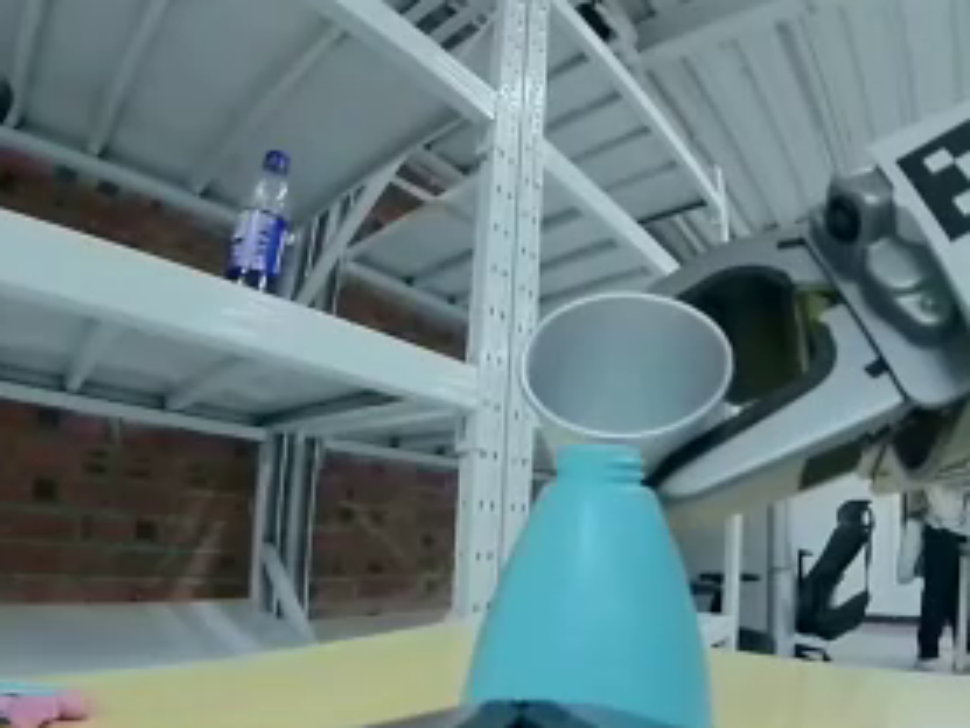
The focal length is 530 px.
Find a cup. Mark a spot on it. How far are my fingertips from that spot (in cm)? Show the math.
Where the fingertips would meet: at (562, 685), depth: about 11.0 cm
Cup: at (625, 365), depth: about 20.9 cm
Ahead = object depth - fingertip depth = 20.9 - 11.0 = 9.9 cm
Right of the fingertips: about 3.2 cm
Down from the fingertips: about -8.5 cm
Total distance = sqrt(ahead^2 + right^2 + down^2) = sqrt(9.9^2 + 3.2^2 + (-8.5)^2) = 13.4 cm
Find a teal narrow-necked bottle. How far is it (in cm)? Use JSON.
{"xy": [593, 621], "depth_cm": 13.1}
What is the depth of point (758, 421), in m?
0.17
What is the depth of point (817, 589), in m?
2.58
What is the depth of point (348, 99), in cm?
67.9
